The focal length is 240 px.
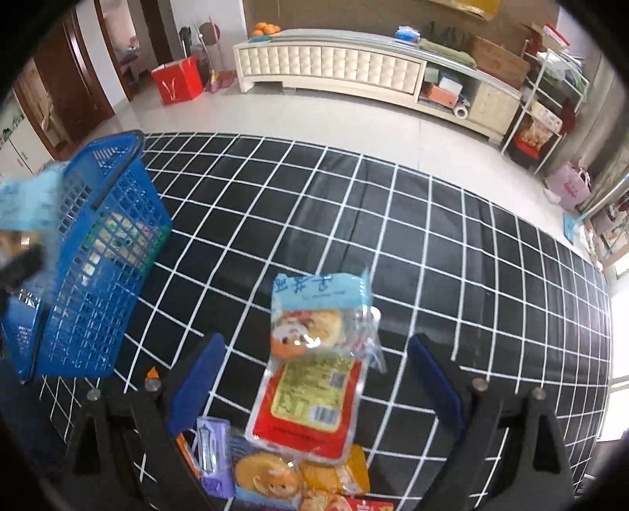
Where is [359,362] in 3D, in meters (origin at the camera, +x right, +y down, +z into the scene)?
(0.036, 0.080, 0.187)

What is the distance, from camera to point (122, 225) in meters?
0.169

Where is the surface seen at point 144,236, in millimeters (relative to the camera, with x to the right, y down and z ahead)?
(-185, -33, 209)

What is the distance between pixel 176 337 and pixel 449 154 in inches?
50.59

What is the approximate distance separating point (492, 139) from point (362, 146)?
0.906m

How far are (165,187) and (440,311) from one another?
39.6cm

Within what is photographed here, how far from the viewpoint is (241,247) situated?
0.814ft

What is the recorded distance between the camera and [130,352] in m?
0.195

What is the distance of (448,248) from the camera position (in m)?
0.245

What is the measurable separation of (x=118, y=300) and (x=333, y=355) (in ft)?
0.731

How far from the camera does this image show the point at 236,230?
10.12 inches

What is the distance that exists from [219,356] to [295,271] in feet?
0.469

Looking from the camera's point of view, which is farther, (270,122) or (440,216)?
(270,122)

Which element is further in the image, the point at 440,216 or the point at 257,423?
the point at 440,216

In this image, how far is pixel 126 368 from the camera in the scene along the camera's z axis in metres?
0.186

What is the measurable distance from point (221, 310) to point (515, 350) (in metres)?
0.321

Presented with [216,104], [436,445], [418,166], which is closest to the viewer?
[436,445]

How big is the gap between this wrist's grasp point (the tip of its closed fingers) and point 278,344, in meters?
0.051

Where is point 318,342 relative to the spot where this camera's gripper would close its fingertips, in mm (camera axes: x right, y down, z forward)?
(1, 17, 35)

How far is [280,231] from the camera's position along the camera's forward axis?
0.256 meters

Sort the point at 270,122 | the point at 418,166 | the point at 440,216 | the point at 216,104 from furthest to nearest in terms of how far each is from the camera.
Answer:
the point at 216,104 → the point at 270,122 → the point at 418,166 → the point at 440,216

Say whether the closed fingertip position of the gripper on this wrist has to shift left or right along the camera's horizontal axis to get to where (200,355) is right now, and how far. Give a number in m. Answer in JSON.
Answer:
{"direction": "left", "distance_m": 0.048}

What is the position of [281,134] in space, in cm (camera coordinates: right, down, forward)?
(-17.0, -64.1, 103.3)

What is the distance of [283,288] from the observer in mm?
191

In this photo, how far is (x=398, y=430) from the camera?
0.168 metres

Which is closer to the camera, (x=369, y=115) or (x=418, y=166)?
(x=418, y=166)

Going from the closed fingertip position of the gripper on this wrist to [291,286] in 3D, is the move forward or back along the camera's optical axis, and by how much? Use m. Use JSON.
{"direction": "forward", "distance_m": 0.063}
